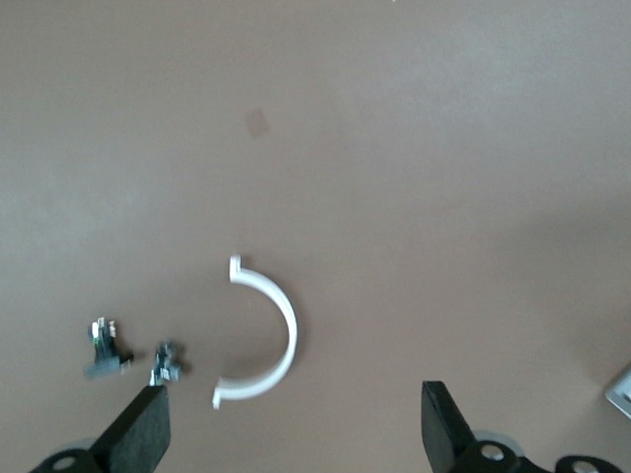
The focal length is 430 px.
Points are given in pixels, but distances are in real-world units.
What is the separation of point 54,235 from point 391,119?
0.447 metres

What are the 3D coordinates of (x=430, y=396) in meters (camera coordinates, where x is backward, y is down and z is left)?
(-0.138, 0.051, -0.037)

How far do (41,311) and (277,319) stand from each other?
0.308 meters

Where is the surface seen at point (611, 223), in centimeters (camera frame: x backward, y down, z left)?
(-51.9, -1.6, -36.4)

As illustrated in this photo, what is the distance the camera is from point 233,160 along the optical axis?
528mm

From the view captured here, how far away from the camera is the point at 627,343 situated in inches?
21.29

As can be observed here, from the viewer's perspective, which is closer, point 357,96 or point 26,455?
point 357,96

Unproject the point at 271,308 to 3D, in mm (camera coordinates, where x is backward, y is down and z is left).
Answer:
(-554, 92, 56)

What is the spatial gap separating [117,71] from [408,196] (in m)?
0.383

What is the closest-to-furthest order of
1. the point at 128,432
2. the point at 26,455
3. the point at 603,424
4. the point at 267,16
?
the point at 128,432 → the point at 267,16 → the point at 603,424 → the point at 26,455

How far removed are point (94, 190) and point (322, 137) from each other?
0.959ft

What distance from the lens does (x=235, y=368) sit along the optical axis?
1.866ft

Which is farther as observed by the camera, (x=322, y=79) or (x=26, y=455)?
(x=26, y=455)

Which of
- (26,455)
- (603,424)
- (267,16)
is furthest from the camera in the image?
(26,455)

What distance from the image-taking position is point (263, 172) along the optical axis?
20.84 inches

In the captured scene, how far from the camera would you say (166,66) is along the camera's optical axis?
0.515 m

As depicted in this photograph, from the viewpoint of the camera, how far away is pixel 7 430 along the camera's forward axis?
594 millimetres

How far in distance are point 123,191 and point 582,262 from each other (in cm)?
57.9

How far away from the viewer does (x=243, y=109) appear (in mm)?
519

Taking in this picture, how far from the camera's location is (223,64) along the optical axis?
51.2cm

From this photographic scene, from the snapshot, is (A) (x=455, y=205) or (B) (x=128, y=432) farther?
(A) (x=455, y=205)

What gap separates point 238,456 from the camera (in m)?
0.587

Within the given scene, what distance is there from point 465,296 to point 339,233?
0.583 ft
